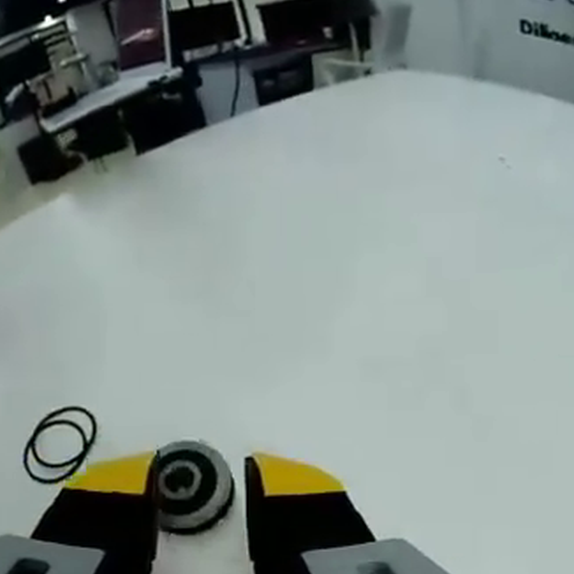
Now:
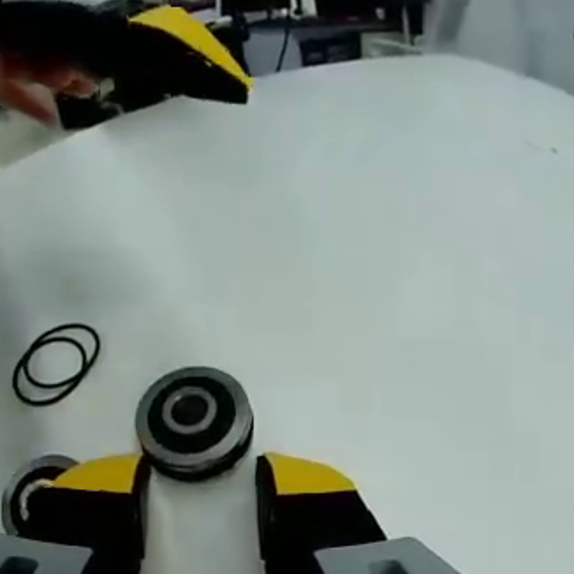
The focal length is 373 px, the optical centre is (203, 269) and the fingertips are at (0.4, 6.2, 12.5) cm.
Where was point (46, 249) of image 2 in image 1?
[31, 321]
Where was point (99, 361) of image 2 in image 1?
[97, 440]
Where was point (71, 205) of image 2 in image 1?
[49, 280]
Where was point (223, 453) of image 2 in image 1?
[211, 512]
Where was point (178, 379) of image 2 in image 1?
[168, 453]
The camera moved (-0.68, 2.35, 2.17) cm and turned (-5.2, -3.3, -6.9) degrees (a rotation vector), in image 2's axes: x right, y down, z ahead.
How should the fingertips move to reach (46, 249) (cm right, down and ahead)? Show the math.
Match in image 1: (31, 321)
Lens distortion: too large to triangulate
Estimated depth ≈ 26.7 cm
Right of the camera ≈ -12.0 cm
Down from the camera ≈ -1.6 cm
Offset = (right, down, depth) - fingertips = (-12.0, -1.6, 26.7) - (0.4, 6.2, 12.5) = (-12.4, -7.8, 14.2) cm
Between the fingers? no
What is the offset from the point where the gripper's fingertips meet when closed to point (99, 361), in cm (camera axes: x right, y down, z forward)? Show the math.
Match in image 1: (97, 440)
Lens distortion: too large to triangulate
Estimated depth ≈ 17.4 cm
Right of the camera ≈ -5.1 cm
Down from the camera ≈ 4.5 cm
Offset = (right, down, depth) - fingertips = (-5.1, 4.5, 17.4) - (0.4, 6.2, 12.5) = (-5.5, -1.7, 4.9) cm
Between the fingers? no
